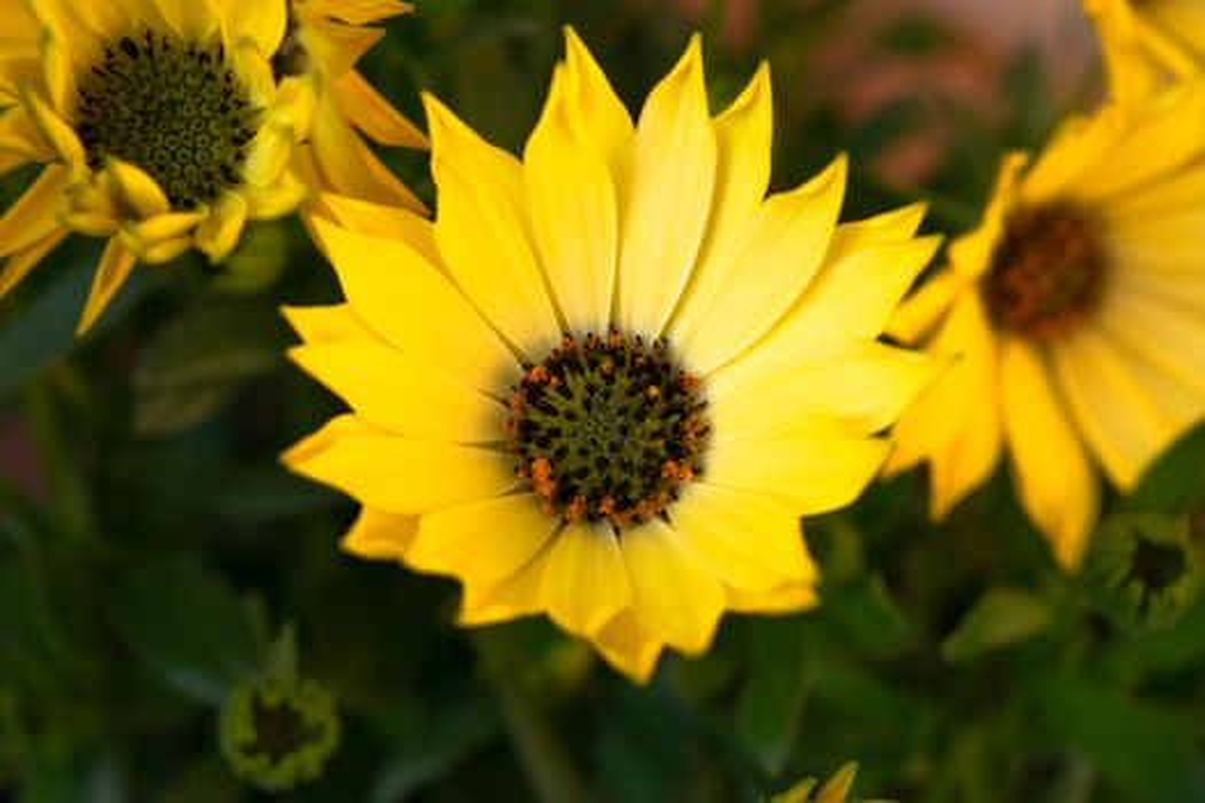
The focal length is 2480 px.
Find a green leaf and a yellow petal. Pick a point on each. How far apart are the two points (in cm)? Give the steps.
Green leaf: pixel (774, 691), depth ≈ 24.7 cm
Yellow petal: pixel (666, 198), depth ≈ 21.9 cm
Gap across the image ≈ 4.8 cm
Depth gap = 24.7 − 21.9 = 2.8 cm
Distance = √(gap across the image² + depth gap²) = √(4.8² + 2.8²) = 5.6 cm
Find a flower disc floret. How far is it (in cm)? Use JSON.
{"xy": [607, 427], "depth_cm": 24.0}
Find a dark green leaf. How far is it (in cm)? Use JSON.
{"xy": [187, 627], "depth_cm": 25.9}
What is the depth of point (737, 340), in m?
0.226
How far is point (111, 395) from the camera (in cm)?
28.8
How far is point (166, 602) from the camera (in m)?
0.264
